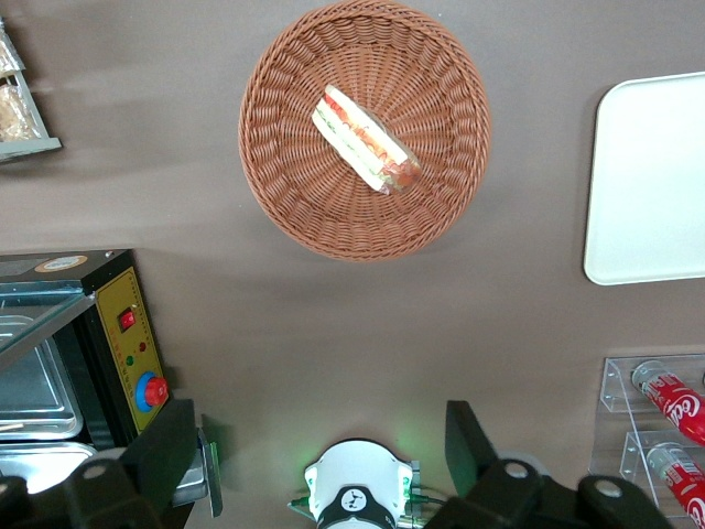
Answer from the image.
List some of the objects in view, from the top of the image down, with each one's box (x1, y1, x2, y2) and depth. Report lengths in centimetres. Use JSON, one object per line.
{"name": "brown wicker basket", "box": [239, 0, 490, 261], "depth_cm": 50.0}
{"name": "white tray", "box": [584, 73, 705, 285], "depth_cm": 56.9}
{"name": "wrapped sandwich", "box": [312, 85, 421, 194], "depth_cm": 43.6}
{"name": "clear acrylic rack", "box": [589, 354, 705, 528], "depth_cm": 69.5}
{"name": "red soda bottle", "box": [632, 360, 705, 445], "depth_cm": 57.2}

